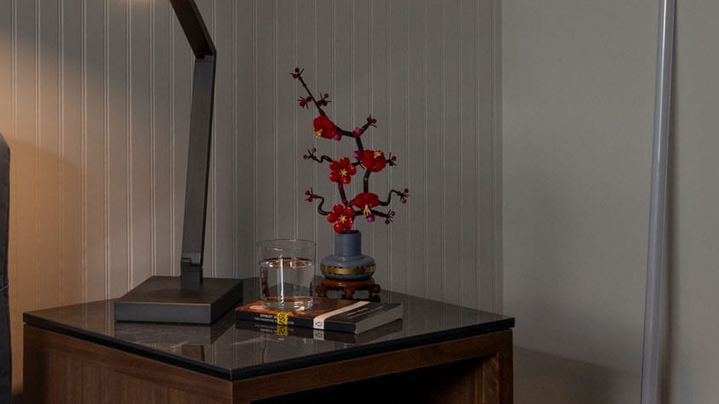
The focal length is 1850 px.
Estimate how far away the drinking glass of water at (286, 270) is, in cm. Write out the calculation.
Edges: (286, 238), (286, 311)
Real span ≈ 11.5 cm
Span in pixels = 311 - 238 = 73 px
Distance from the camera = focal length · real span / span in pixels = 1850 · 11.5 / 73 = 291.4 cm
